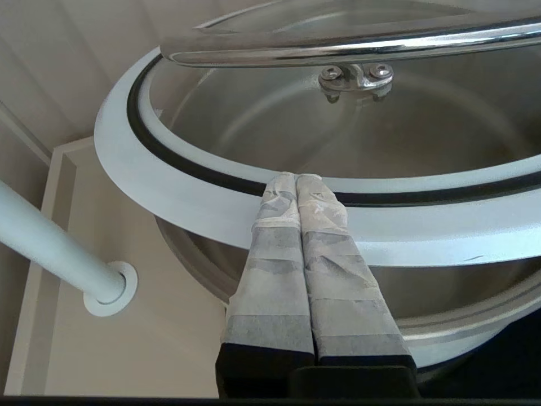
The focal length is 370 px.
real distance the point at <120, 246> to the point at <43, 356> (mm):
123
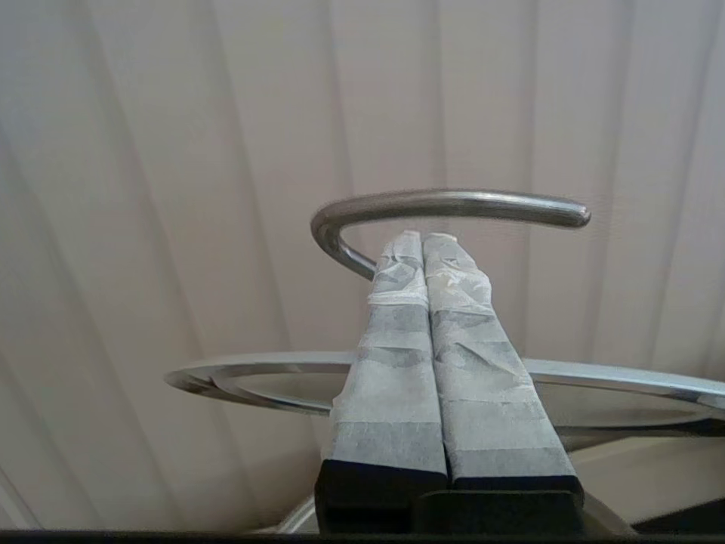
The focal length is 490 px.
real distance the point at <532, 187> to the point at <680, 317> (mm):
231
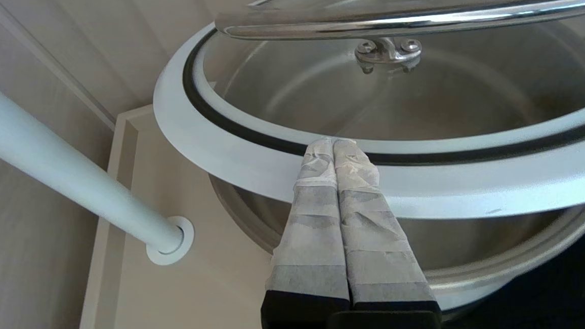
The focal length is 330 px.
real distance the point at <19, 147> to the point at <122, 269> (mm):
207
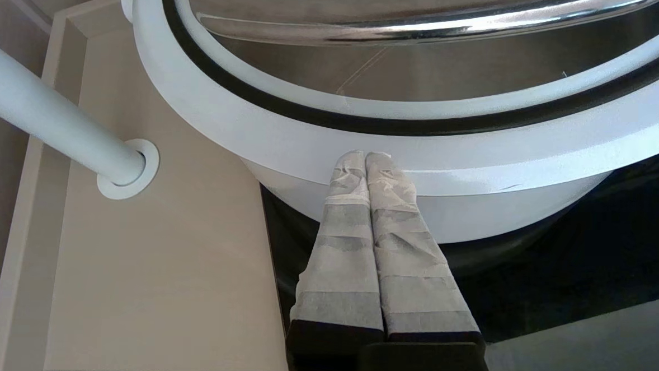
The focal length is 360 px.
real distance the point at <23, 205> to the point at <39, 2> (mm):
242
